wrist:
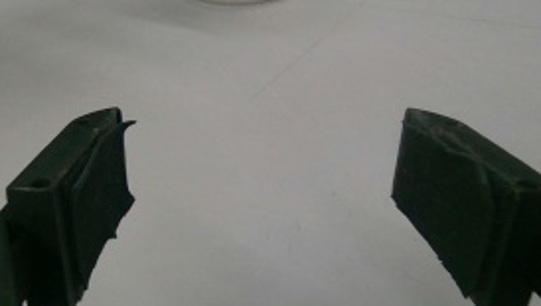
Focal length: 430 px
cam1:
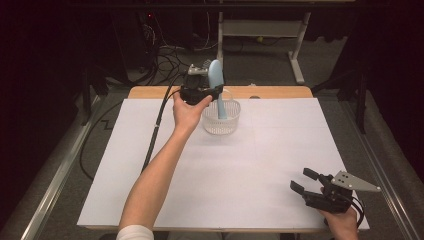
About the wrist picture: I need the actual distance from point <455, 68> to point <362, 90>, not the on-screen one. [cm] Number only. 5.3
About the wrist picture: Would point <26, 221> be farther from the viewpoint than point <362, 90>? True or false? False.
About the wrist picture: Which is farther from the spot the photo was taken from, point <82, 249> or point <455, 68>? point <455, 68>
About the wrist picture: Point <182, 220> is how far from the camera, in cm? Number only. 18.6
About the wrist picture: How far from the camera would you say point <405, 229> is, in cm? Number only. 17.1
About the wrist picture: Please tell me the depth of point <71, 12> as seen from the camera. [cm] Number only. 39.0
